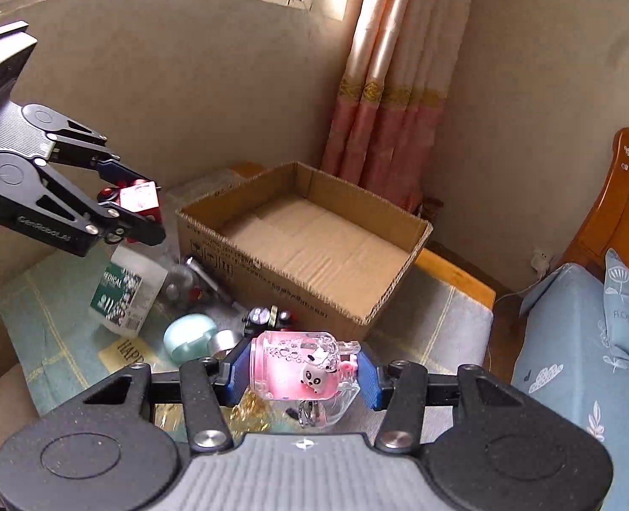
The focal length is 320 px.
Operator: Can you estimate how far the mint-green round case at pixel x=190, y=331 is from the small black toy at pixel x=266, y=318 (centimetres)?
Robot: ~8.0cm
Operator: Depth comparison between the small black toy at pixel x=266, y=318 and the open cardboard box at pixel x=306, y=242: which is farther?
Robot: The open cardboard box is farther.
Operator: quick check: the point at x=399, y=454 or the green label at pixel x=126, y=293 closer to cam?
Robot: I'd say the point at x=399, y=454.
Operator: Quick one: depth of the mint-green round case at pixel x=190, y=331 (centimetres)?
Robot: The mint-green round case at pixel x=190, y=331 sits about 29.2cm away.
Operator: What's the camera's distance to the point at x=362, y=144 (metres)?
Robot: 0.782m or so.
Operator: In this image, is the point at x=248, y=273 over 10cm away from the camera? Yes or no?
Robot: Yes.
